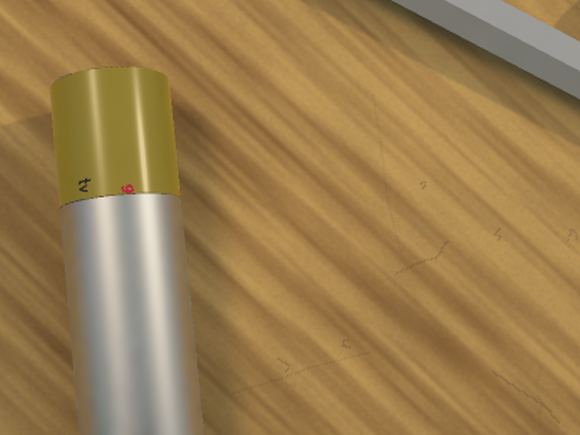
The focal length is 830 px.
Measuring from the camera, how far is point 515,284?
16.3 centimetres

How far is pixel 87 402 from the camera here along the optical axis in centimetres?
13.0

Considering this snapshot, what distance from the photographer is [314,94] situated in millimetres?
161

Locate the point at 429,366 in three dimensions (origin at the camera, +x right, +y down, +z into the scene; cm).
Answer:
(2.6, 2.8, 15.8)

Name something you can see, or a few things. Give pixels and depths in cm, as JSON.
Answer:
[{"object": "pencil", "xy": [524, 42], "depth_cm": 16.0}, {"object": "battery", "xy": [127, 285], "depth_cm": 12.9}]

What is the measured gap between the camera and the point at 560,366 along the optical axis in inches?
6.40

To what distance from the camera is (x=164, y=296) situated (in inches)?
5.20

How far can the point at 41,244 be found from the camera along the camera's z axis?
148 millimetres

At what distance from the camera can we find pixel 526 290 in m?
0.163

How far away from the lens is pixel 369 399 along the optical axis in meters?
0.155
